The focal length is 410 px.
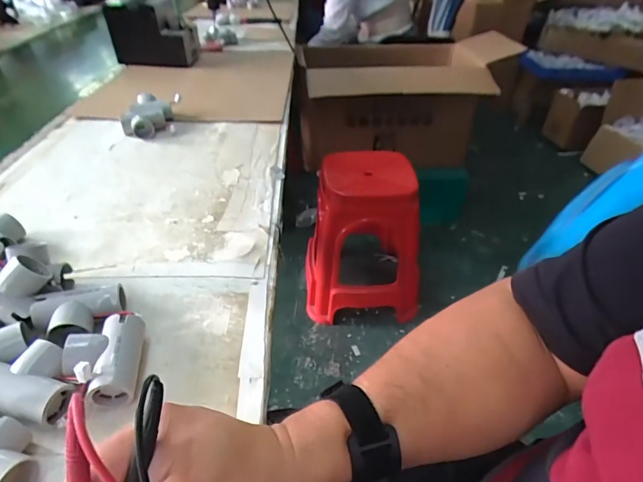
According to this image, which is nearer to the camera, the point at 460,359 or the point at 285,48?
the point at 460,359

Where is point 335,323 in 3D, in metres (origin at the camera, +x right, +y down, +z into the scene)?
(0.049, 0.282, 1.412)

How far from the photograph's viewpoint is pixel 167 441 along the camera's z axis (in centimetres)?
22.5

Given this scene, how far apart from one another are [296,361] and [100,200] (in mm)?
843

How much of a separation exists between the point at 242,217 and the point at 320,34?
4.985ft

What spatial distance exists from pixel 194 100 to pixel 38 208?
2.183ft

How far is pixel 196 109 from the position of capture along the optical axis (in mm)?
1166

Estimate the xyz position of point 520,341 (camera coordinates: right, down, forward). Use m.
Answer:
(0.145, 0.073, 0.301)

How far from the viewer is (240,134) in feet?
2.482

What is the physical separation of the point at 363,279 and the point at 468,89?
82.1cm

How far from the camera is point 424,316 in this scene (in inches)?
55.84

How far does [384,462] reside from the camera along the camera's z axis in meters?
0.266

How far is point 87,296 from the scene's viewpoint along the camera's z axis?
386 mm

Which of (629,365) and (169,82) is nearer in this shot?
(629,365)

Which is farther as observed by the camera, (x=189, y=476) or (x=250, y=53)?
(x=250, y=53)

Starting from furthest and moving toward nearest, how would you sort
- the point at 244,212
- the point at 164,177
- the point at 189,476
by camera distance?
1. the point at 164,177
2. the point at 244,212
3. the point at 189,476

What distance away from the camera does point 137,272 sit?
45.6 cm

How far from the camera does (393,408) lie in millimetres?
272

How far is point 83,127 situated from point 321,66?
2.863ft

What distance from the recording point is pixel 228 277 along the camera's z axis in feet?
1.487

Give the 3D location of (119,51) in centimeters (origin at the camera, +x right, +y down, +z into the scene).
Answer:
(-51.9, -48.7, 106.3)

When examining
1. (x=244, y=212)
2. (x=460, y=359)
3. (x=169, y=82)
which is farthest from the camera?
(x=169, y=82)

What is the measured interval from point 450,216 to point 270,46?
1.003 metres
